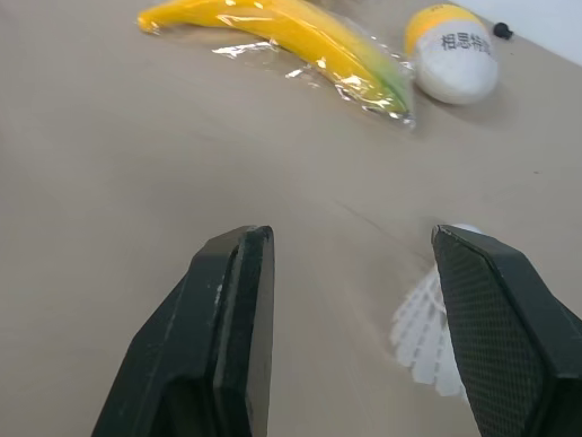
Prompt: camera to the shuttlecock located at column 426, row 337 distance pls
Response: 18.8 cm, roughly.

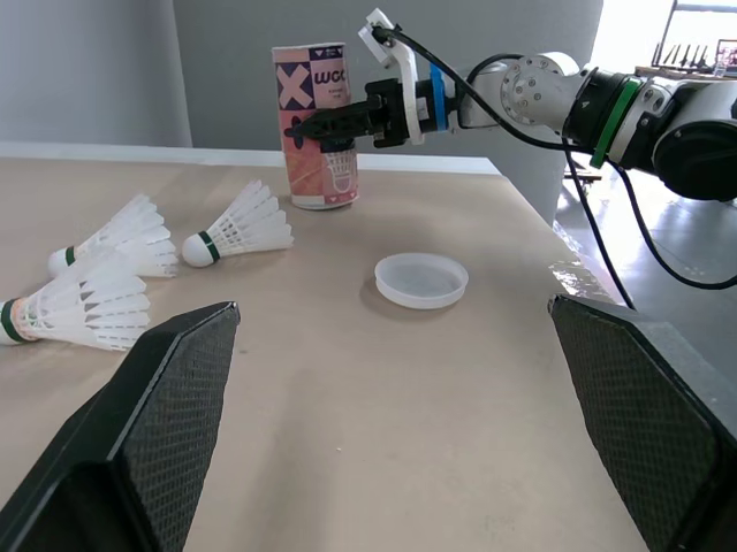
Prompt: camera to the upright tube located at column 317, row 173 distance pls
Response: 45.3 cm, roughly.

